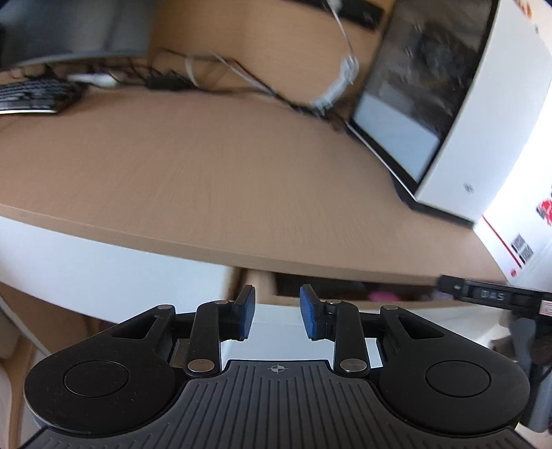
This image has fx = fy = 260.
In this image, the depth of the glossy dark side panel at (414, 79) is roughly 36.3 centimeters.
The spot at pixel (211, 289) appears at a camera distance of 20.8 centimeters.
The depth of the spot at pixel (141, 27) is 35.7 centimeters.
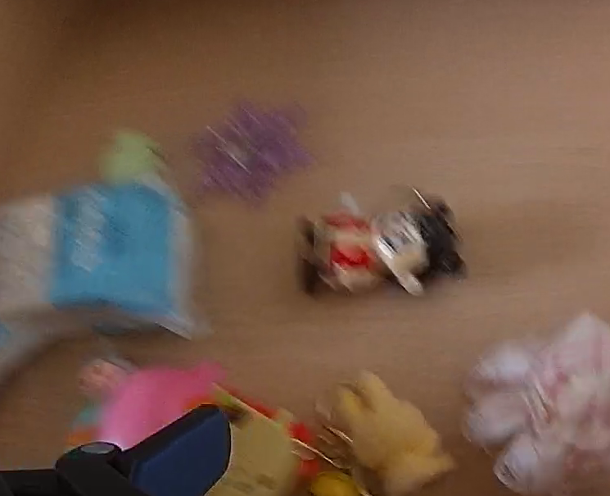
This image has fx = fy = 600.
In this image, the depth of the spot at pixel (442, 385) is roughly 22.7 centimeters.
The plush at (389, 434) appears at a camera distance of 21.9 centimeters.
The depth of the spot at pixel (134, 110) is 32.5 centimeters.
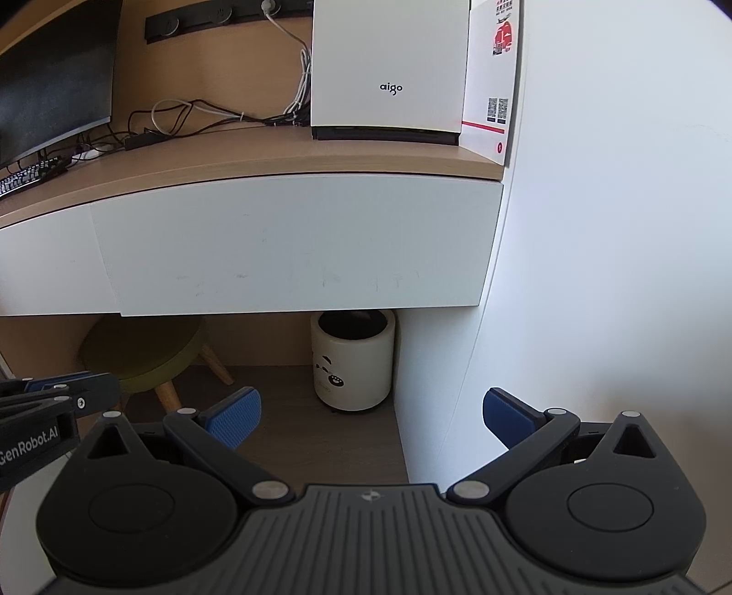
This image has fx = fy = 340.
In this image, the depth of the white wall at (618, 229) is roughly 18.1 centimeters.
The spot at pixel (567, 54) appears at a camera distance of 18.7 centimeters.
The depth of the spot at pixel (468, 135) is 37.5 centimeters.
